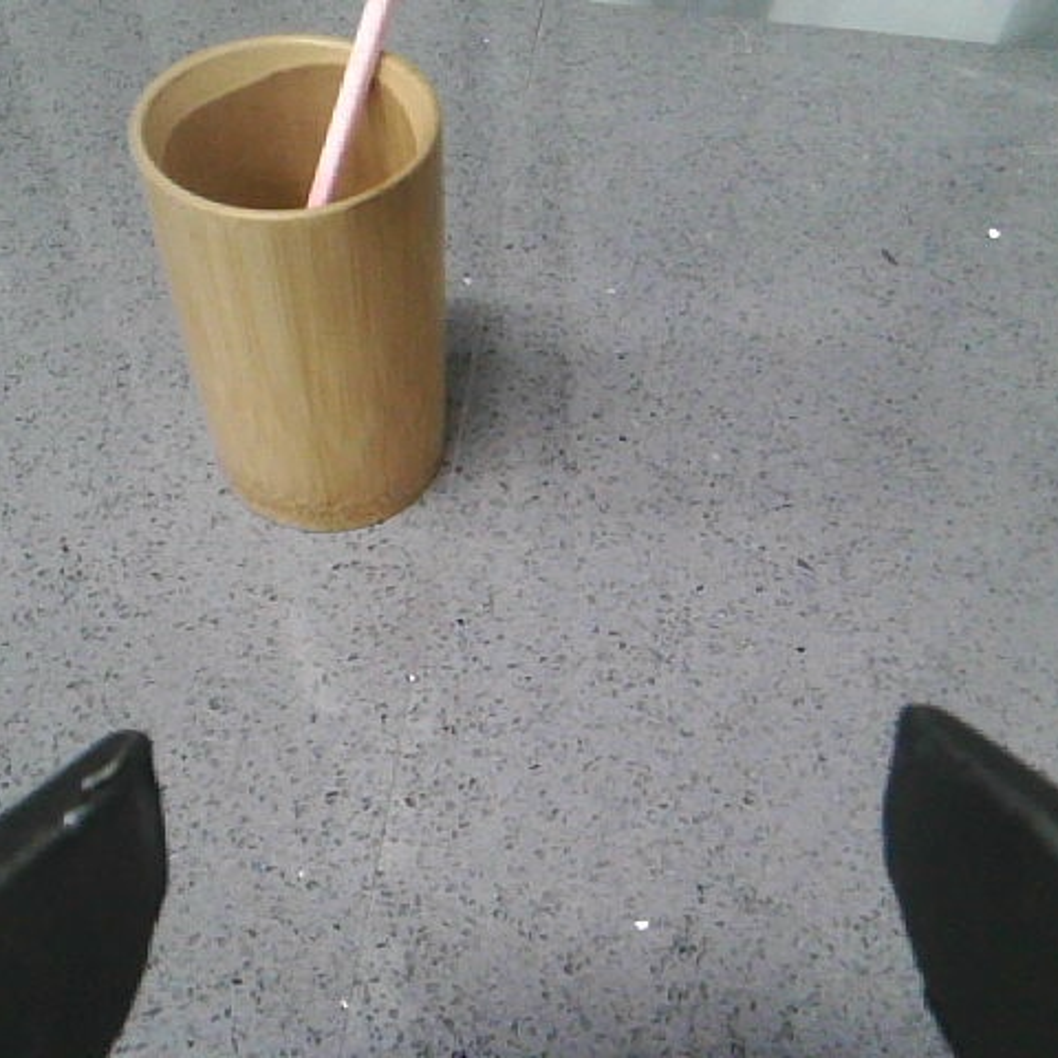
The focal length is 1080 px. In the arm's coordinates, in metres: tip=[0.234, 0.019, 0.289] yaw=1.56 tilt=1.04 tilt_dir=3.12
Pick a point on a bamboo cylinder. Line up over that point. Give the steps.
Bamboo cylinder: at (311, 309)
Where the gripper would land: below the image
Offset right in the image ≈ -0.055 m
Offset up in the image ≈ 0.166 m
Image right, in the arm's axes = (cos(yaw), sin(yaw)) = (cos(1.56), sin(1.56)) = (0.011, 1.000)
Image up, in the arm's axes = (-sin(yaw), cos(yaw)) = (-1.000, 0.011)
Move = offset right · image right + offset up · image up = -0.055 · (0.011, 1.000) + 0.166 · (-1.000, 0.011) = (-0.167, -0.053) m
New position = tip + move = (0.234, 0.019) + (-0.167, -0.053) = (0.067, -0.034) m
Length of the move = √((-0.167)² + (-0.053)²) = 0.175 m
Lined up to begin with (within 0.02 m)? 0.175 ≥ 0.02, so no
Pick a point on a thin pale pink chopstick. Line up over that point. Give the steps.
Thin pale pink chopstick: at (336, 153)
Where the gripper would land: below the image
Offset right in the image ≈ -0.053 m
Offset up in the image ≈ 0.221 m
Image right, in the arm's axes = (cos(yaw), sin(yaw)) = (cos(1.56), sin(1.56)) = (0.011, 1.000)
Image up, in the arm's axes = (-sin(yaw), cos(yaw)) = (-1.000, 0.011)
Move = offset right · image right + offset up · image up = -0.053 · (0.011, 1.000) + 0.221 · (-1.000, 0.011) = (-0.222, -0.051) m
New position = tip + move = (0.234, 0.019) + (-0.222, -0.051) = (0.012, -0.032) m
Length of the move = √((-0.222)² + (-0.051)²) = 0.228 m
Lined up to begin with (within 0.02 m)? 0.228 ≥ 0.02, so no
